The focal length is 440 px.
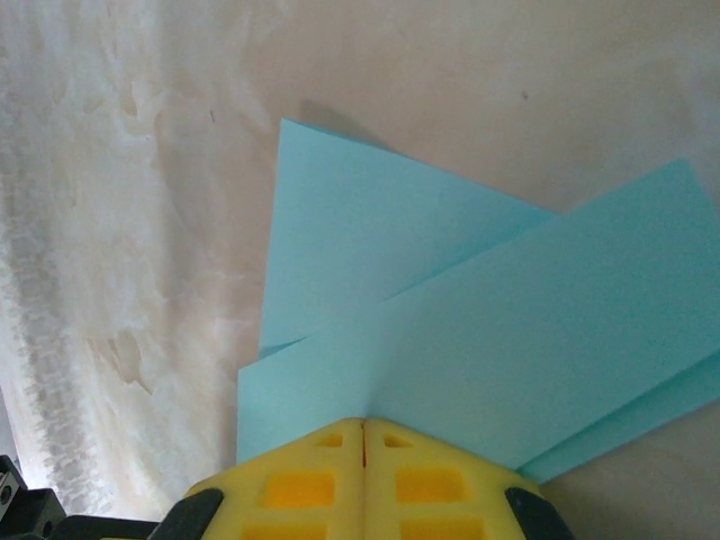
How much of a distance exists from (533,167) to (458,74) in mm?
18

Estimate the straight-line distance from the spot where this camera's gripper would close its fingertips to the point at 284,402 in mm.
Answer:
25

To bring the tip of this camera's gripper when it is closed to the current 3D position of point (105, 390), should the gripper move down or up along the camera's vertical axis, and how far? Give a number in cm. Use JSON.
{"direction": "down", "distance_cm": 2.6}

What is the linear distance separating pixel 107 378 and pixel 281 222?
0.179m

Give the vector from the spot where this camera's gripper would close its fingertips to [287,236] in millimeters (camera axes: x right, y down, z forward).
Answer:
(-17, -44, 6)

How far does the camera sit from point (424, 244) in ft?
0.245

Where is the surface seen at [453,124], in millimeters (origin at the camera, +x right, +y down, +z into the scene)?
(14, -23, 67)

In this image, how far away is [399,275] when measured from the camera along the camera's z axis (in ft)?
0.261

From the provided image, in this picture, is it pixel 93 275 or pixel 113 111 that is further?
pixel 93 275

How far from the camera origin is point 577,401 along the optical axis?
2.43 inches

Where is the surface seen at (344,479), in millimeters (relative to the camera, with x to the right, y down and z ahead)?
(-2, 31, 67)

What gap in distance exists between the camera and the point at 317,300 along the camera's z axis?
0.316 feet

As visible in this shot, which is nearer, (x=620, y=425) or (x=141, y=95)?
(x=620, y=425)

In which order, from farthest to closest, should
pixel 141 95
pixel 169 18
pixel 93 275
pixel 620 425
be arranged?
pixel 93 275 > pixel 141 95 > pixel 169 18 > pixel 620 425

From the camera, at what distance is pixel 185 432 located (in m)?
0.166

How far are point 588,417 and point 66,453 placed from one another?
0.405 m

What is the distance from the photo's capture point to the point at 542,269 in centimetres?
6.2

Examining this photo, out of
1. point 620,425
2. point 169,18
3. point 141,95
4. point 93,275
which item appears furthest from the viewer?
point 93,275

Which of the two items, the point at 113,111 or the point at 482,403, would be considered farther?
the point at 113,111

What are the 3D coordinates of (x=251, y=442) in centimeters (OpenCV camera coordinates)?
(-3.1, 4.7, 12.4)

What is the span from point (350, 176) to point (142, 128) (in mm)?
93

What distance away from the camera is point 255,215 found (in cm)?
10.7

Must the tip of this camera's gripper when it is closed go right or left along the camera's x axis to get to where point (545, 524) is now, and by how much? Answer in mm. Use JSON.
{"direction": "right", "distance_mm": 23}

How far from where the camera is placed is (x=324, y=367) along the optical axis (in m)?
0.097

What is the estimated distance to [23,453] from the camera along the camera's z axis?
547mm

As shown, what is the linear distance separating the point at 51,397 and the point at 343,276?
0.361 meters

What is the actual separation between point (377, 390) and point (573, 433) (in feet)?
0.119
